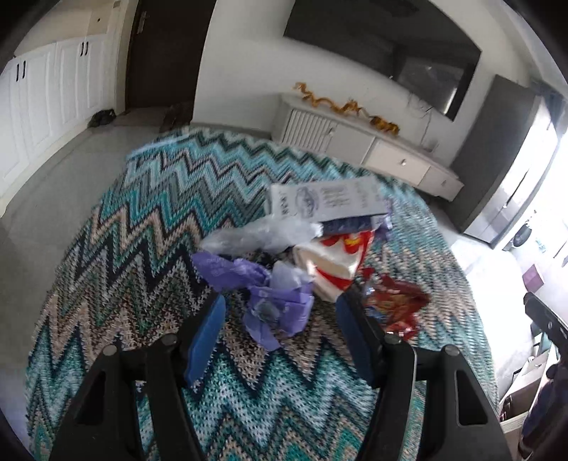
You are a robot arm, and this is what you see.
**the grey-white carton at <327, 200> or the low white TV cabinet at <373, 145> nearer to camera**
grey-white carton

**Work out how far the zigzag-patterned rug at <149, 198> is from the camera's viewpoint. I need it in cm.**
22

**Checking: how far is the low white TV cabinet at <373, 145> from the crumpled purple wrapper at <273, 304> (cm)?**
146

